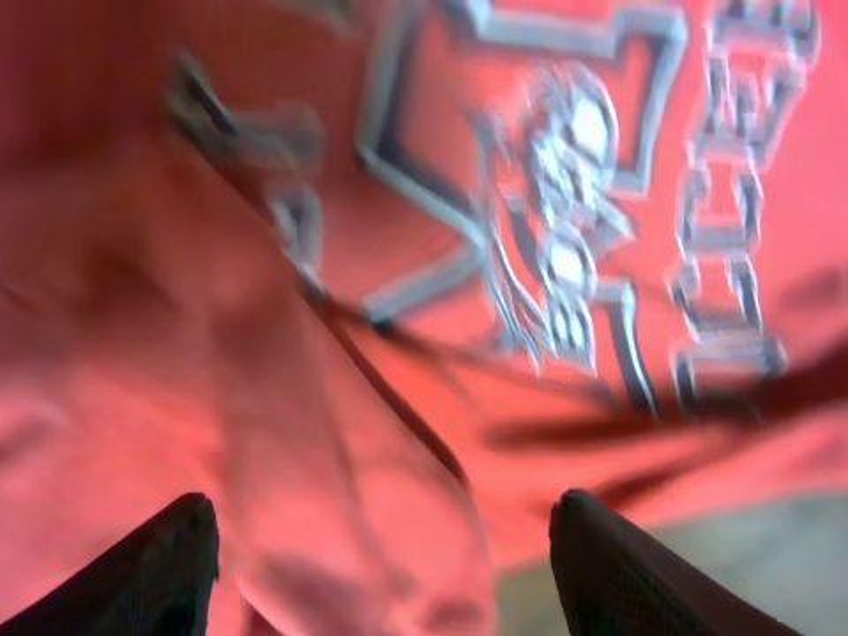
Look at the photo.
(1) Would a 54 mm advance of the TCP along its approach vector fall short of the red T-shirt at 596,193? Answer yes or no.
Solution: Yes
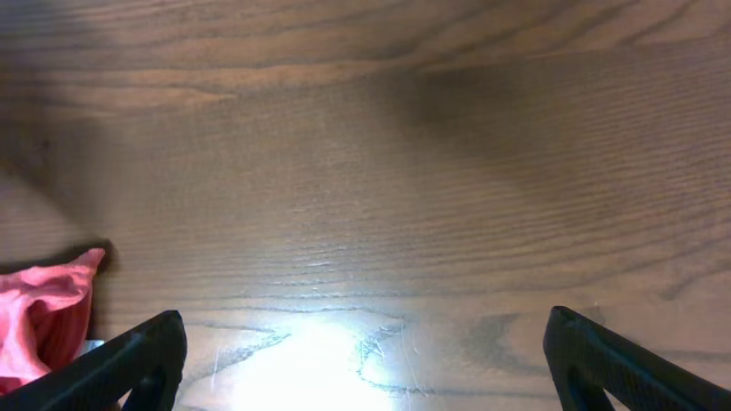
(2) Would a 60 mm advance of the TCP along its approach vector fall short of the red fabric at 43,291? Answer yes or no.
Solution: Yes
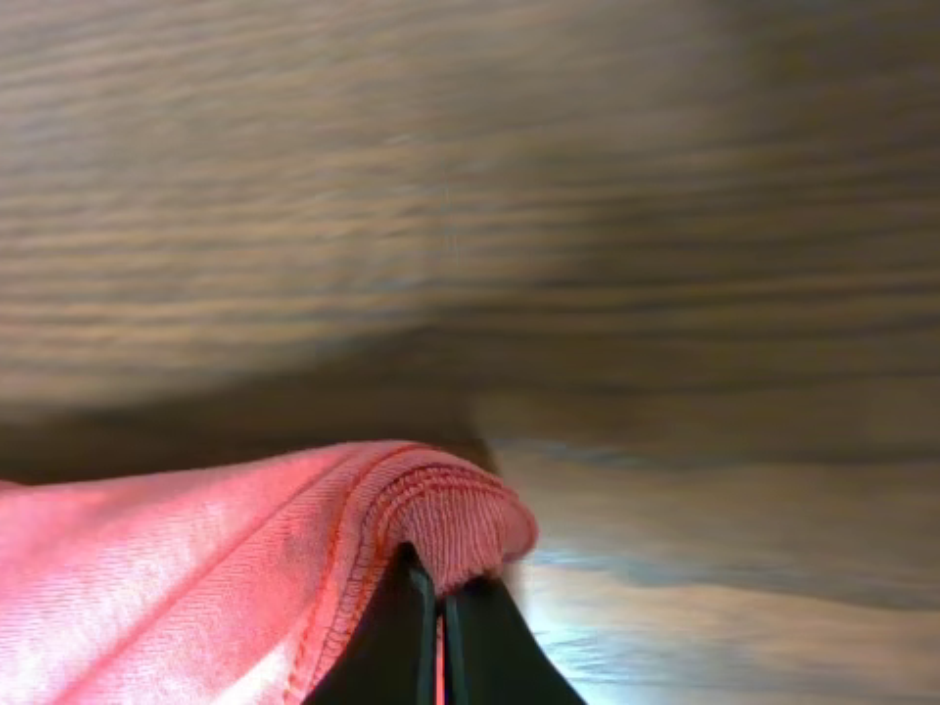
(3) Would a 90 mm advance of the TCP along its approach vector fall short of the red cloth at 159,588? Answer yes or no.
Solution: No
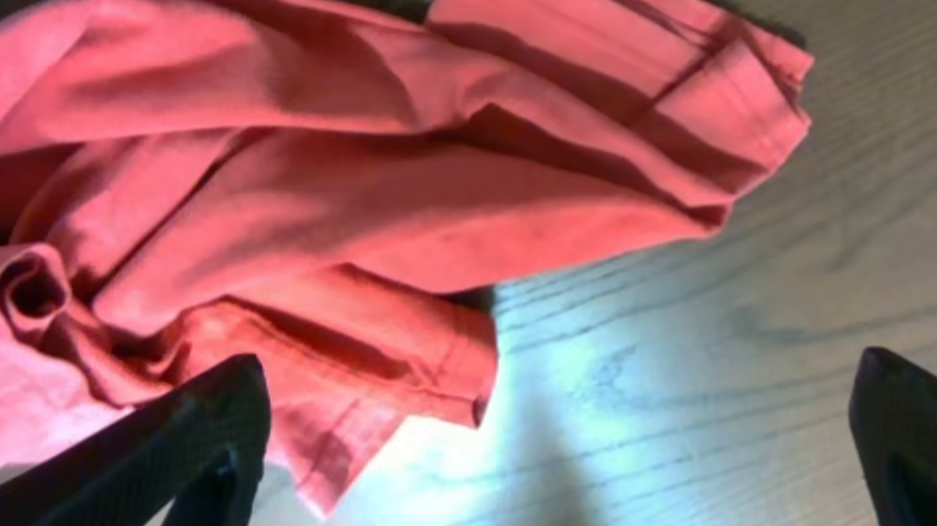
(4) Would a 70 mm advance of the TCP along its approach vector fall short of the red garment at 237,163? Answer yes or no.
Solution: Yes
